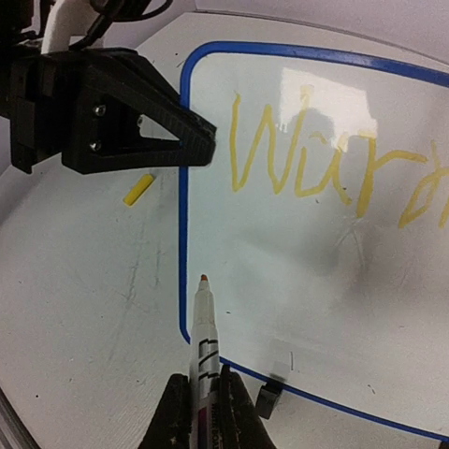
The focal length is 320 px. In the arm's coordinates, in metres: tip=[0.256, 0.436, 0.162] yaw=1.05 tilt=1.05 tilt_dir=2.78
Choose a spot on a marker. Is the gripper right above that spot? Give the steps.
Marker: pixel (204, 369)
Where the gripper would land: (256, 395)
Offset right in the picture ~ 0.000 m
Offset up in the picture ~ 0.004 m
Picture right, in the arm's axes = (cos(yaw), sin(yaw)) = (cos(1.05), sin(1.05)) = (0.498, 0.867)
Picture up, in the arm's axes = (-sin(yaw), cos(yaw)) = (-0.867, 0.498)
Move = offset right * picture right + offset up * picture up = 0.000 * (0.498, 0.867) + 0.004 * (-0.867, 0.498) = (-0.003, 0.002) m
Target = tip + move = (0.256, 0.436) + (-0.003, 0.002) = (0.253, 0.438) m
Length of the move = sqrt((-0.003)**2 + 0.002**2) = 0.004 m
Lined up (within 0.02 m)? 0.004 < 0.02, so yes
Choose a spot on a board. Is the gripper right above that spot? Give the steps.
Board: pixel (343, 224)
Where the gripper would land: (256, 395)
Offset right in the picture ~ 0.058 m
Offset up in the picture ~ 0.069 m
Picture right, in the arm's axes = (cos(yaw), sin(yaw)) = (cos(1.05), sin(1.05)) = (0.498, 0.867)
Picture up, in the arm's axes = (-sin(yaw), cos(yaw)) = (-0.867, 0.498)
Move = offset right * picture right + offset up * picture up = 0.058 * (0.498, 0.867) + 0.069 * (-0.867, 0.498) = (-0.031, 0.085) m
Target = tip + move = (0.256, 0.436) + (-0.031, 0.085) = (0.225, 0.521) m
Length of the move = sqrt((-0.031)**2 + 0.085**2) = 0.090 m
Lined up (within 0.02 m)? 0.090 >= 0.02, so no
